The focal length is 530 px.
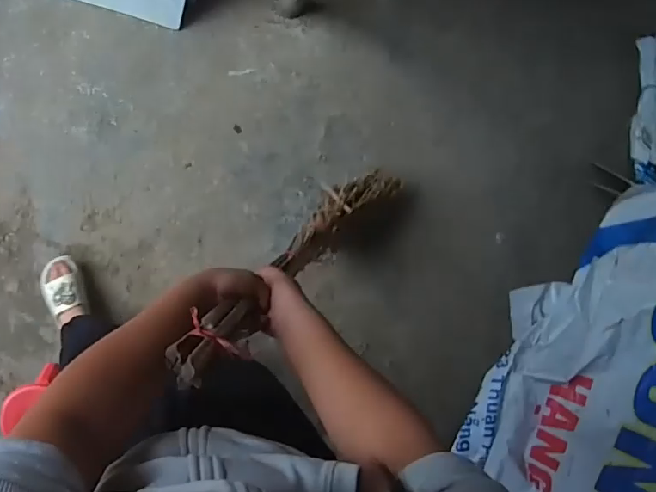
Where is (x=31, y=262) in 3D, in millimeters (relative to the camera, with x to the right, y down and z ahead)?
(-739, 35, 1183)

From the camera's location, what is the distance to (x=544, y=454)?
53.54 inches

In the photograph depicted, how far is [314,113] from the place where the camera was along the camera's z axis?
4.407 ft

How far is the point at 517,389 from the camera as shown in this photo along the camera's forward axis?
4.636 ft

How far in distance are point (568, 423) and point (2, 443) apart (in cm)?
143.5

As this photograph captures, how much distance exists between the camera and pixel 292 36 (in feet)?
4.304

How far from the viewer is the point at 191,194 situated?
1.273m

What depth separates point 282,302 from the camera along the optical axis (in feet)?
1.929

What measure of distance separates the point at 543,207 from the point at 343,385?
1282mm

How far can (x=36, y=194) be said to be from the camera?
1.186 metres

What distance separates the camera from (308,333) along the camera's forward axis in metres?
0.535

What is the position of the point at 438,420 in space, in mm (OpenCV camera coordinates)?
(341, 482, 1452)

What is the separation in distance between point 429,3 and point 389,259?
67.9cm

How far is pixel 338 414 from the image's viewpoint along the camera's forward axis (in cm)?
46.4

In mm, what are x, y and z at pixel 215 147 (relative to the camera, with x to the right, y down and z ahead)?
(-271, -245, 1282)
